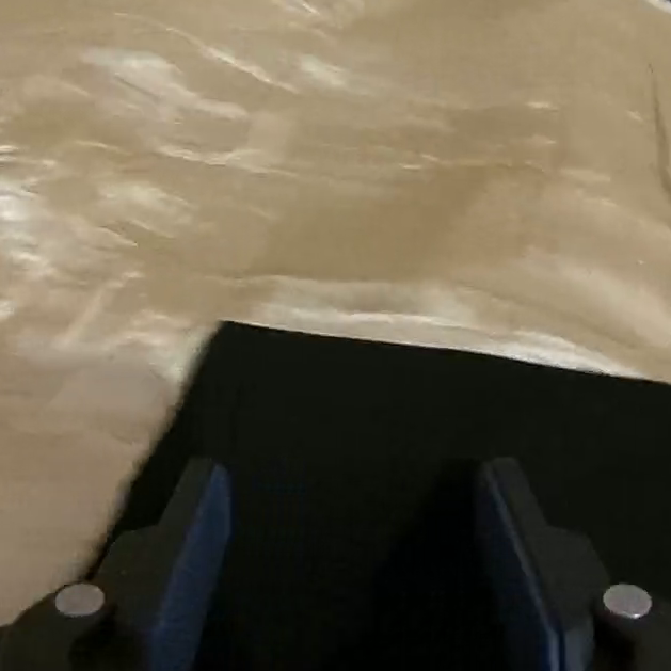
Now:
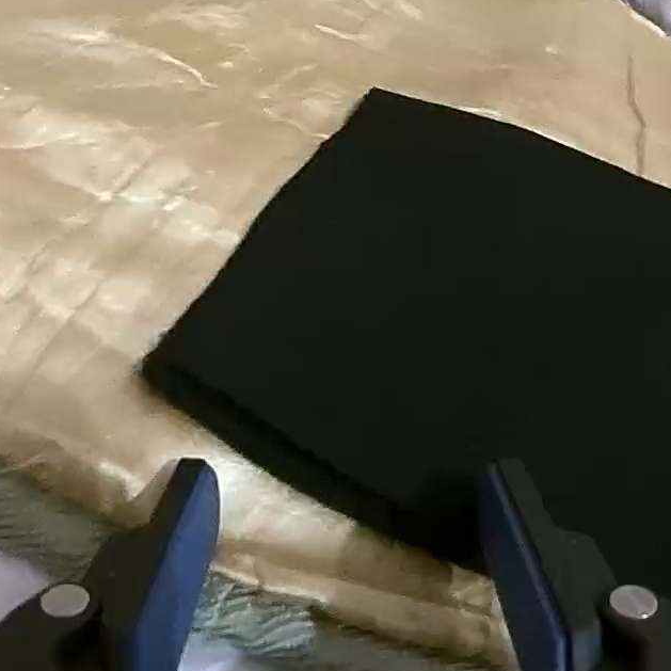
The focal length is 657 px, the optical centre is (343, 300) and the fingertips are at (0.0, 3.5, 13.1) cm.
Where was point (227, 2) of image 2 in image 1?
[28, 165]
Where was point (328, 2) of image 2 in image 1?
[188, 101]
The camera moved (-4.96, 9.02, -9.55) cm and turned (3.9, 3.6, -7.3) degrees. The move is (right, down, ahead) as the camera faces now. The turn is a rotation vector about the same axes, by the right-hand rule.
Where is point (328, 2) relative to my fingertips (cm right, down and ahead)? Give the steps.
In image 1: (188, 101)
Lens distortion: large, but it has little effect on this depth
Without the rotation = (188, 101) rotated by (-3.9, -3.6, 7.3) degrees = (171, 126)
Shift in x = 171 - 328 = -157 px
Pixels from centre = 171 - 343 = -172 px
Depth = (focal length * move right - pixels from centre * move ahead) / shift = (657 * (-4.96) - (-172) * (-9.55)) / (-157) = (-3258.72 - 1642.6) / (-157) = -4901.32 / (-157) = 31.2 cm
Right of the camera ≈ -0.8 cm
Down from the camera ≈ -15.3 cm
From the fingertips = (right, down, depth) - fingertips = (-0.8, -15.3, 31.2) - (0.0, 3.5, 13.1) = (-0.8, -18.8, 18.1) cm
Between the fingers? no
